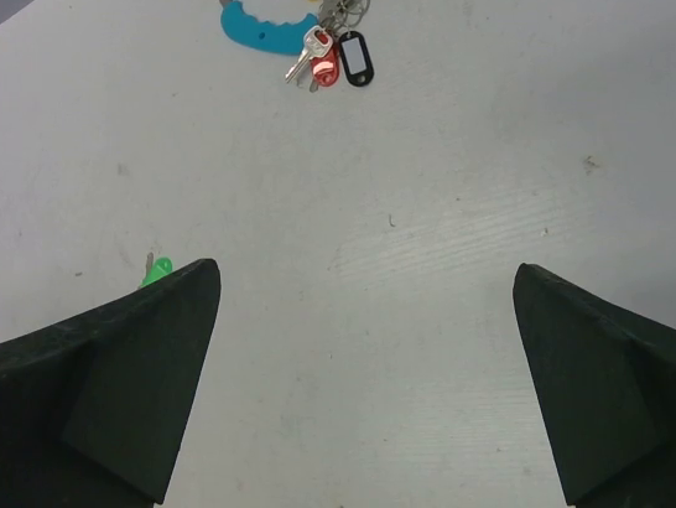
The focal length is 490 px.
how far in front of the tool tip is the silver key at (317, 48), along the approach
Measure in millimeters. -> 277 millimeters
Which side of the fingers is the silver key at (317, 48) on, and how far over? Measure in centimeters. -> 4.5 centimeters left
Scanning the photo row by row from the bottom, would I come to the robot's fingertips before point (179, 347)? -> no
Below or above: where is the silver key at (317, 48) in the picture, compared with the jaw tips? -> above
